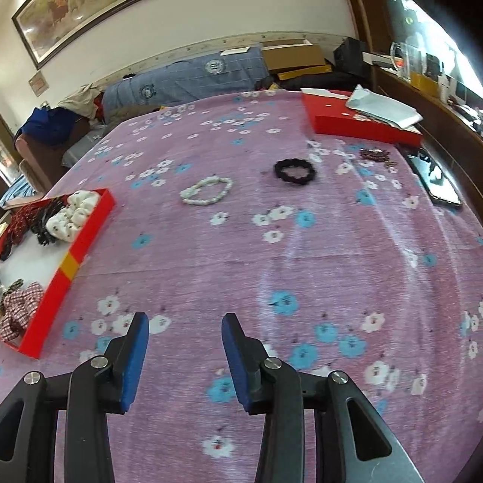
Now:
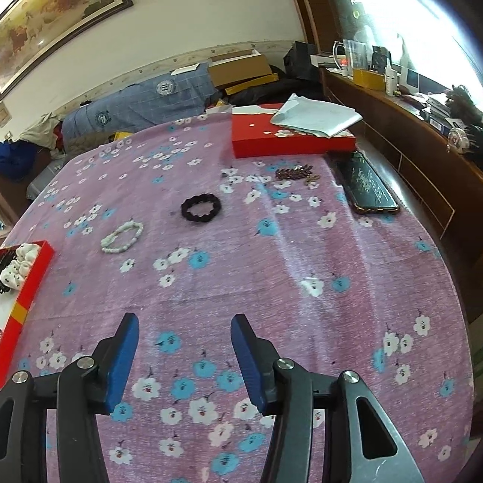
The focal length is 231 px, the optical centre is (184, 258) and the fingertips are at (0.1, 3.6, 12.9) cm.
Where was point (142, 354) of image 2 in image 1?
[255, 316]
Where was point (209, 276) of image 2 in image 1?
[318, 236]
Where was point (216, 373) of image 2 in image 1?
[338, 337]
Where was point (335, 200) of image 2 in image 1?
[415, 185]
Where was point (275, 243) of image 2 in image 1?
[377, 213]
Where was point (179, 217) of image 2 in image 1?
[272, 177]
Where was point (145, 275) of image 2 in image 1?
[244, 229]
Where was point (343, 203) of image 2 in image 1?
[422, 189]
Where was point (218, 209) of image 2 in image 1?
[313, 174]
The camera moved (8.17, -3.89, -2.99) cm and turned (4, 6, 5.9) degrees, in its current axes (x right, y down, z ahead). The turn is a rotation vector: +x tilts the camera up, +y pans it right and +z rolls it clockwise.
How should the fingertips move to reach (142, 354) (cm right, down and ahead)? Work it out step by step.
Same point in image 1: (255, 316)
Lens distortion: small
Corrected for the turn = (255, 316) rotated by (-4, -6, -5.9) degrees = (237, 325)
Shift in x = 237 - 142 = 95 px
Pixels from centre = 237 - 184 = 53 px
Depth = (focal length * move right - pixels from centre * move ahead) / shift = (231 * 8.17 - 53 * (-2.99)) / 95 = (1887.27 - (-158.47)) / 95 = 2045.74 / 95 = 21.5 cm
Right of the camera: about -4.2 cm
Down from the camera: about 9.7 cm
From the fingertips = (right, down, depth) - fingertips = (-4.2, 9.7, 21.5) - (0.1, 3.6, 12.9) = (-4.3, 6.1, 8.6) cm
Between the fingers? no
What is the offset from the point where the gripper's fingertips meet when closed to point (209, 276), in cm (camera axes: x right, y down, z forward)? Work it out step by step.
Same point in image 1: (318, 236)
Lens distortion: too large to triangulate
Estimated depth: about 24.2 cm
Right of the camera = (x - centre x) * depth / focal length = (209 - 184) * 24.2 / 231 = 2.6 cm
Down from the camera = (y - centre y) * depth / focal length = (276 - 258) * 24.2 / 231 = 1.9 cm
From the fingertips = (right, down, depth) - fingertips = (2.6, 1.9, 24.2) - (0.1, 3.6, 12.9) = (2.5, -1.7, 11.3) cm
Between the fingers? no
